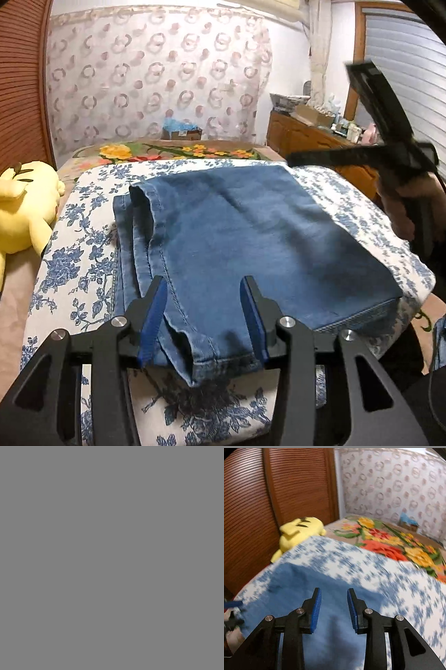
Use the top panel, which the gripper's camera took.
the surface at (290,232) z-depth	206 millimetres
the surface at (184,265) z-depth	165 millimetres
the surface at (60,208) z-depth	562 millimetres
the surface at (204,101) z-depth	1871 millimetres
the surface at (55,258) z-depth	191 millimetres
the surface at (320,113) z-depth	1606 millimetres
